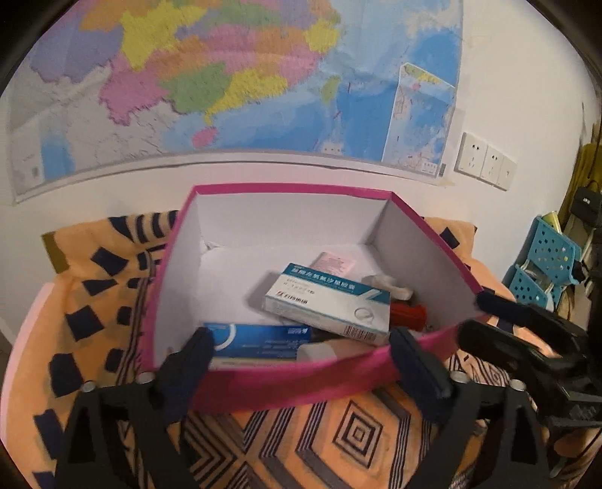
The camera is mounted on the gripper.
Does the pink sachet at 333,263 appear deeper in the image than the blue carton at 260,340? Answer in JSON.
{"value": true}
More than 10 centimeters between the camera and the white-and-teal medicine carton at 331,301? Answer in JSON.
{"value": true}
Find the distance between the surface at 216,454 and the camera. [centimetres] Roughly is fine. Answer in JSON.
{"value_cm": 14}
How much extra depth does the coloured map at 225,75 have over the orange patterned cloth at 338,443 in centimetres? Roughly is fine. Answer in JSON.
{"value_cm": 6}
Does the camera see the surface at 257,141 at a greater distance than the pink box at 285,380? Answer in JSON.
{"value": true}
